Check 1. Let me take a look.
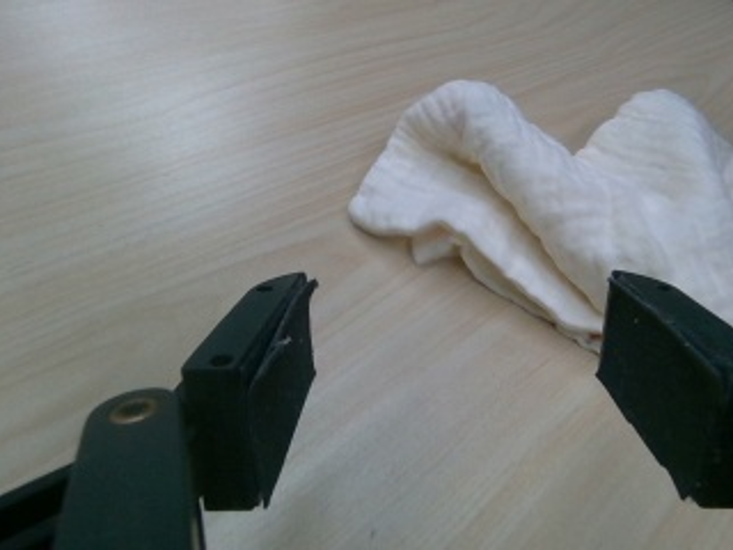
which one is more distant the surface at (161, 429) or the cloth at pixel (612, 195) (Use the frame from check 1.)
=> cloth at pixel (612, 195)
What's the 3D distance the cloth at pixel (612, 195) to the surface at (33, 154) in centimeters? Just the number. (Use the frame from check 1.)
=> 23.4
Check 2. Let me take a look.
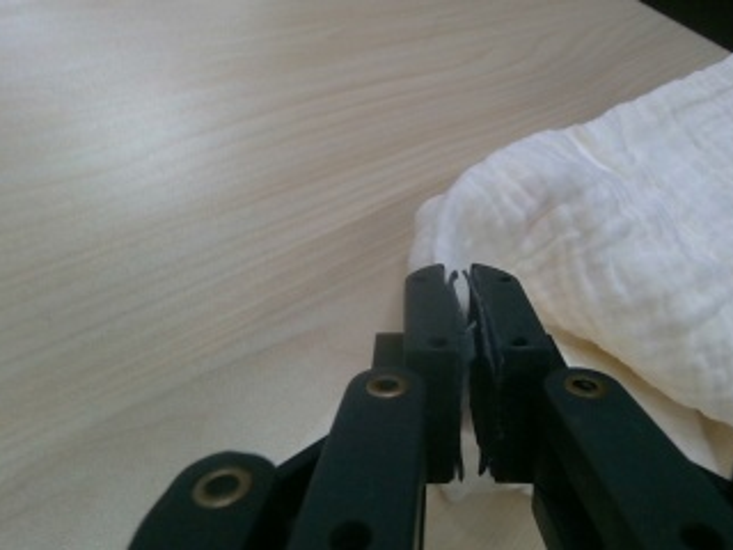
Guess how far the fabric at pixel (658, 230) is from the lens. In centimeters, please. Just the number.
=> 15.4
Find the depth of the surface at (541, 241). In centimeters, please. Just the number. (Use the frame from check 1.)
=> 19.2
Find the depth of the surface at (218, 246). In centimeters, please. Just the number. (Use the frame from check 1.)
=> 19.4
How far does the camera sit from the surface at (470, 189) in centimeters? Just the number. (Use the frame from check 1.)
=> 21.0
